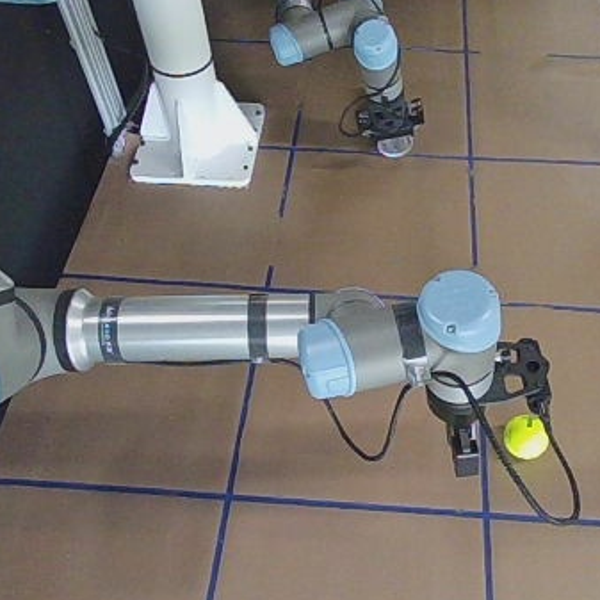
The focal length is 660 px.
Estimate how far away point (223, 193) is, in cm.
139.8
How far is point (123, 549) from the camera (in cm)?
97.7
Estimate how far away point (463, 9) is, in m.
1.808
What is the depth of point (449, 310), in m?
0.592
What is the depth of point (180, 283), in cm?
126.2
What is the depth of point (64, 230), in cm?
146.3
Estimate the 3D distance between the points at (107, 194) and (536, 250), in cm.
89.8
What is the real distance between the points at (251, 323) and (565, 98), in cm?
118.9
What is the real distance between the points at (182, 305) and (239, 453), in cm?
40.2
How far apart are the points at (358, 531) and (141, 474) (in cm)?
35.6
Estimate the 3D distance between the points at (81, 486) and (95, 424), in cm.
10.6
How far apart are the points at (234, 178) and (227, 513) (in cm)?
72.1
